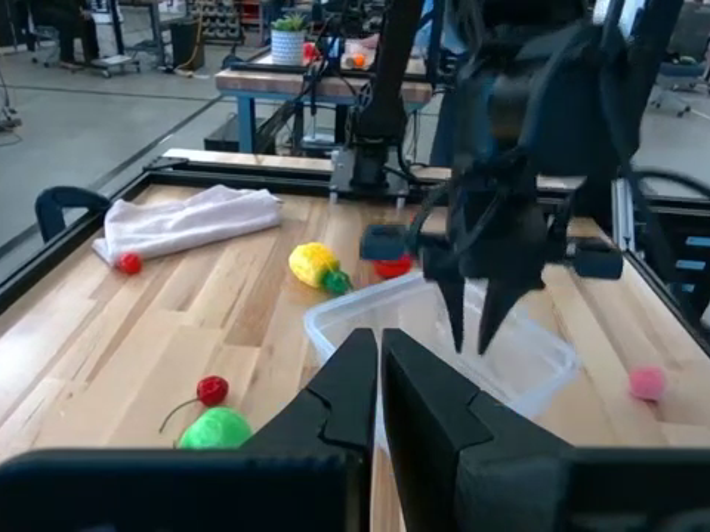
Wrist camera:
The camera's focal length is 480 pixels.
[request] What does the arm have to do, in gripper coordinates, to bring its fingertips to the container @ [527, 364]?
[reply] Right by 14.4 cm / down by 15.5 cm / forward by 25.3 cm
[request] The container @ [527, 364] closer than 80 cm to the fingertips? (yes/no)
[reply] Yes
